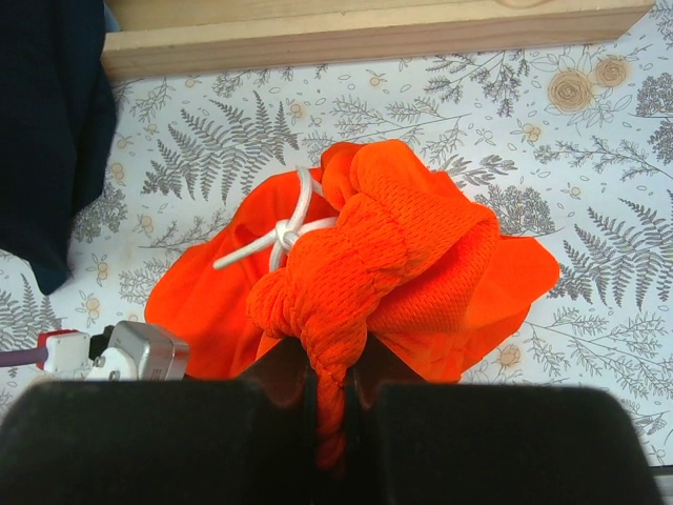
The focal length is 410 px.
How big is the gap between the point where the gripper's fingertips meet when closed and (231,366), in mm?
224

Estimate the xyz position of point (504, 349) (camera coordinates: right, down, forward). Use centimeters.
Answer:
(15.1, 8.4, 37.2)

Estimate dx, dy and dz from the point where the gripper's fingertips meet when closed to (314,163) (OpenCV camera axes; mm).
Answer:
(-19, -107, 238)

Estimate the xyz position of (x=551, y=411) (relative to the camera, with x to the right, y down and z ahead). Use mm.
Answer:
(17, 12, 32)

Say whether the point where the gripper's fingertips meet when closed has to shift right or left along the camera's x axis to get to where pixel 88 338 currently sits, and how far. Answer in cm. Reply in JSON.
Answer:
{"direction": "left", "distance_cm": 12.5}

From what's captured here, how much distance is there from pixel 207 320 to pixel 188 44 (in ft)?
0.762

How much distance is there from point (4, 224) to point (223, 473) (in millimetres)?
378

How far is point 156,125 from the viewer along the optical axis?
0.396 meters

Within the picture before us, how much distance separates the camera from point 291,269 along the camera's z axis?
0.333 feet

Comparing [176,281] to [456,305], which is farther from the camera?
[176,281]

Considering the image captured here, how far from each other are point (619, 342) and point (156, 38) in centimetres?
48.4

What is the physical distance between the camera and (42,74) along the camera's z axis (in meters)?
0.316

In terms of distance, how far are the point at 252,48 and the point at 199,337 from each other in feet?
0.823

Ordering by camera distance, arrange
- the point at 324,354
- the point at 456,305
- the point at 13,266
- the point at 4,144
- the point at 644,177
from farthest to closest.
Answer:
1. the point at 13,266
2. the point at 644,177
3. the point at 4,144
4. the point at 456,305
5. the point at 324,354

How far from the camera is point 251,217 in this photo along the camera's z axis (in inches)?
13.52

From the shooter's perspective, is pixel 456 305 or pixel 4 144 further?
pixel 4 144

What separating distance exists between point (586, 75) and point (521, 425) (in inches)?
17.58

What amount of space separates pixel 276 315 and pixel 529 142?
0.354m

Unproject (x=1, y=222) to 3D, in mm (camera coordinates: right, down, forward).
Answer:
(-256, -26, 311)

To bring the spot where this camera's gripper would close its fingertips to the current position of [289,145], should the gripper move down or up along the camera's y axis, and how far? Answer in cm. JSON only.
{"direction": "up", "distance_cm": 12.4}

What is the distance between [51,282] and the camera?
387 mm

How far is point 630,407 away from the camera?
1.198ft

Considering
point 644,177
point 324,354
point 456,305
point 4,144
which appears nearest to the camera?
point 324,354

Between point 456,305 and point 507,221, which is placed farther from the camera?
point 507,221

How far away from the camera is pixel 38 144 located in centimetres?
32.5

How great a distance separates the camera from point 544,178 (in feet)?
1.235

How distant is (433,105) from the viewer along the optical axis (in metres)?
0.384
